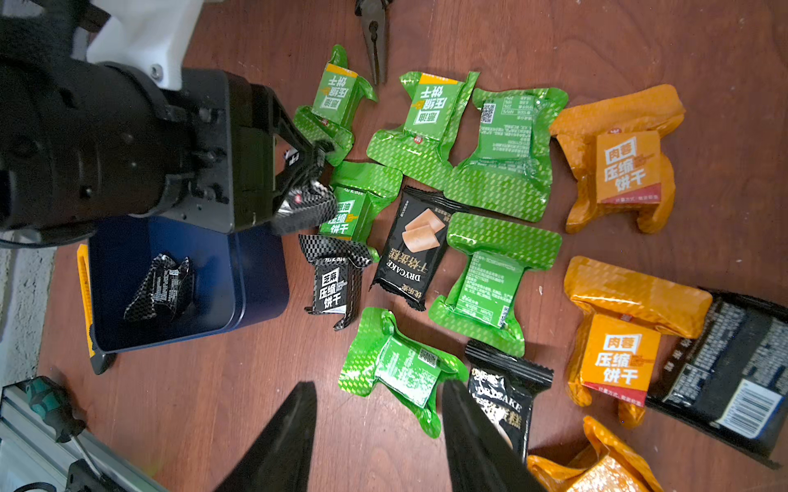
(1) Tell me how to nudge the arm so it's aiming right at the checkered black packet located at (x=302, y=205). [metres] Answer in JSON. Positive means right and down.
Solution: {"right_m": -0.067, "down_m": -0.015}
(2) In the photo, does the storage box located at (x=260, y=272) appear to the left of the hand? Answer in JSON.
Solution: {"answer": true}
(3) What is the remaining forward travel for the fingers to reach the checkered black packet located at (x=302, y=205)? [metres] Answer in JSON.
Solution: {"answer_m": 0.146}
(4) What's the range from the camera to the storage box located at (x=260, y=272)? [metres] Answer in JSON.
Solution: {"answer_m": 0.230}
